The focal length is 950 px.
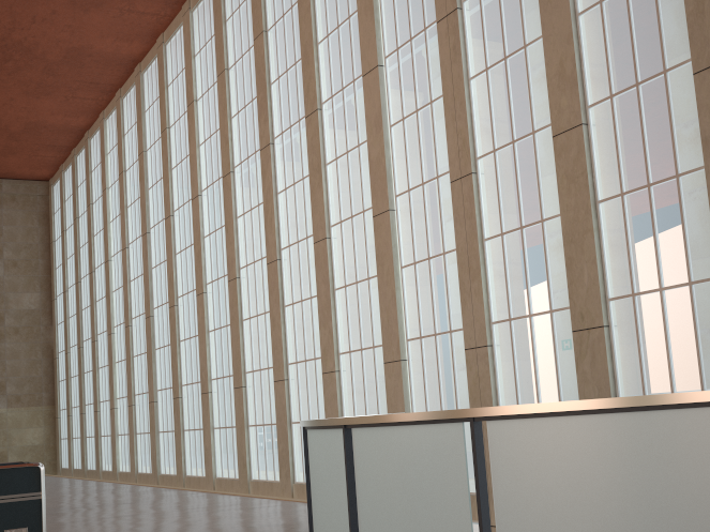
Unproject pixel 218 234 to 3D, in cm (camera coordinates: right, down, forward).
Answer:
(-463, -105, 3250)

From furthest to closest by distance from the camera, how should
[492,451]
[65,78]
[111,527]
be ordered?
[65,78] > [111,527] > [492,451]

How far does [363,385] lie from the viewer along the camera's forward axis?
23265 millimetres

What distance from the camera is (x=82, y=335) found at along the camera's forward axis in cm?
5070

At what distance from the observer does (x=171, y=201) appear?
3697 centimetres

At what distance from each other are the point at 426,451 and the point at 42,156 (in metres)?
48.6

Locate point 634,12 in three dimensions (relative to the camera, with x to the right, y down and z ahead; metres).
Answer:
(4.55, -4.12, 15.37)

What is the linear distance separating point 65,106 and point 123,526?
31451 mm

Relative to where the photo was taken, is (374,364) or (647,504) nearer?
(647,504)

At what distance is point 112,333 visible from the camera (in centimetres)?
4488

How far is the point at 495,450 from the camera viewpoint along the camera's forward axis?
835 cm

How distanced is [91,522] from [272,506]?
3715 mm

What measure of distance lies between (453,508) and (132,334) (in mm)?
34988

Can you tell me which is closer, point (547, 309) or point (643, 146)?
point (643, 146)

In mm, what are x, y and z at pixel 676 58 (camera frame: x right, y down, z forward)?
(4963, -3207, 14558)

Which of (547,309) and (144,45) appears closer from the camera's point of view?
(547,309)

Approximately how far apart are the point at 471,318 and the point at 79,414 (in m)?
37.2

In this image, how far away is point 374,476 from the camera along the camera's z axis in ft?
32.8

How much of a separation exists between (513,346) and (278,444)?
37.5ft

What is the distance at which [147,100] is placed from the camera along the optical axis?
40328 mm

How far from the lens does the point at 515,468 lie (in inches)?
321

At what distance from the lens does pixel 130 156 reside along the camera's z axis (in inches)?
1681

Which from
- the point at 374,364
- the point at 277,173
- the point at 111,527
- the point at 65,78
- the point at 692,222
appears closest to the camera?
the point at 692,222
